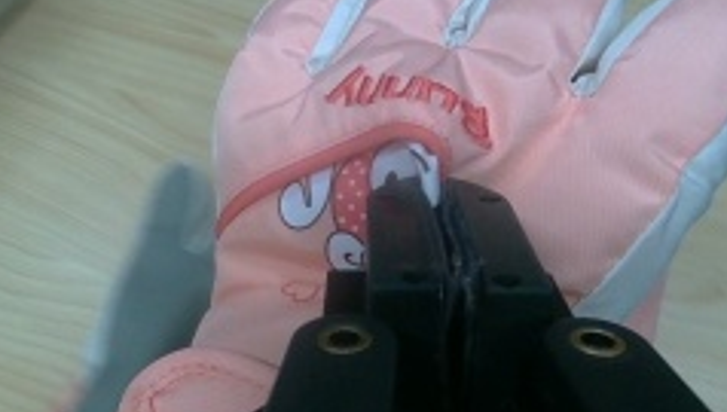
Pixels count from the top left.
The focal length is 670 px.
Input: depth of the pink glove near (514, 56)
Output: 13.9cm
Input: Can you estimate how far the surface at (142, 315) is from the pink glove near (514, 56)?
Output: 18.7cm
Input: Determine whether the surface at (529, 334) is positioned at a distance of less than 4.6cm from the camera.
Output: no
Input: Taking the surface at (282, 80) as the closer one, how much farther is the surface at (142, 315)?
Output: 10.5cm
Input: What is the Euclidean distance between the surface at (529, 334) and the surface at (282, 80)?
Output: 9.9cm
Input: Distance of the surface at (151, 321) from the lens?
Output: 26.0cm
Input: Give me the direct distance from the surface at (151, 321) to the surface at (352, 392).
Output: 21.4cm
